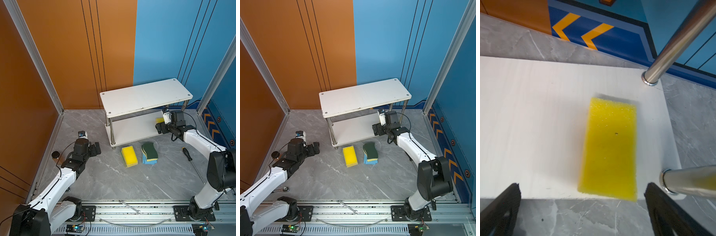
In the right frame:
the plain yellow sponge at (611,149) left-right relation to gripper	right
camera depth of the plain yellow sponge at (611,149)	16.4 cm
